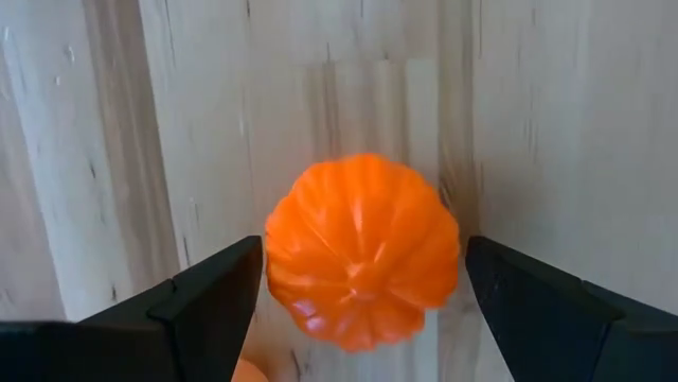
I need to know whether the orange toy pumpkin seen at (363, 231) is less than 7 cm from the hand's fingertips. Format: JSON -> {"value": true}
